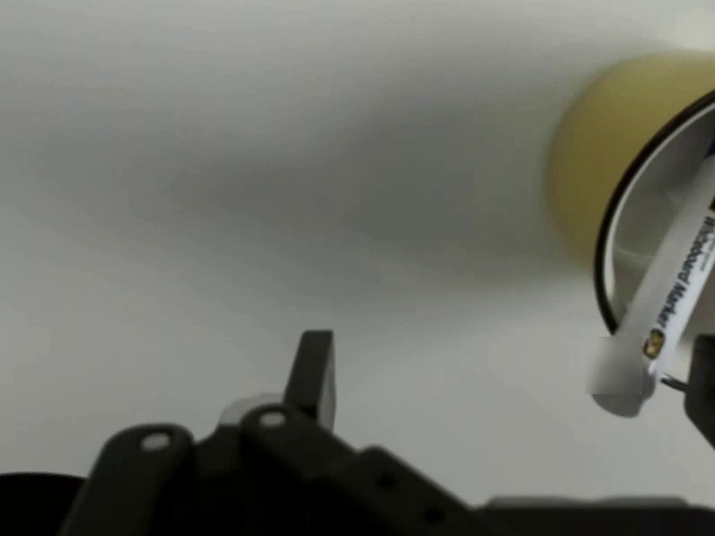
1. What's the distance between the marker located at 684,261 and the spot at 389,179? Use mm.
It comes to 117 millimeters.
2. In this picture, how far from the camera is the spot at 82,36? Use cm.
Close to 23.8 centimeters.
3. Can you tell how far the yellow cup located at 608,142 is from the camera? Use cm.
It's roughly 19.7 centimeters from the lens.
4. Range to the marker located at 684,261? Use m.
0.172 meters from the camera.
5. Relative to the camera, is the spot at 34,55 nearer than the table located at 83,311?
yep
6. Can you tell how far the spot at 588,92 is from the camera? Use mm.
The depth is 237 millimeters.
